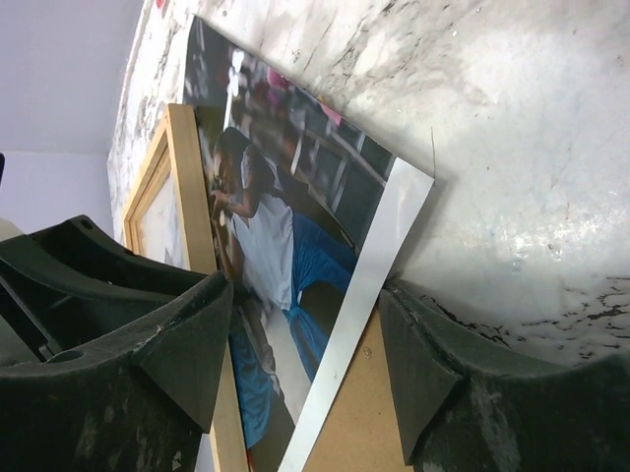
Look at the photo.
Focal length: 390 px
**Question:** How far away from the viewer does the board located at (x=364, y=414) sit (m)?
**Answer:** It's about 0.166 meters away.

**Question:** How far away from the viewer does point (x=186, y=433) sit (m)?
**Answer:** It's about 0.109 meters away.

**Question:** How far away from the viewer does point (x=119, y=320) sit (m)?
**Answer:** It's about 0.199 meters away.

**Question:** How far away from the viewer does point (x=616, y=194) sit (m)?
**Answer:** It's about 0.087 meters away.

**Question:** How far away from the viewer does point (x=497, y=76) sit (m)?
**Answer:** It's about 0.108 meters away.

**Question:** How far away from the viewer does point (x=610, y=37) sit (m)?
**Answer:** It's about 0.086 meters away.

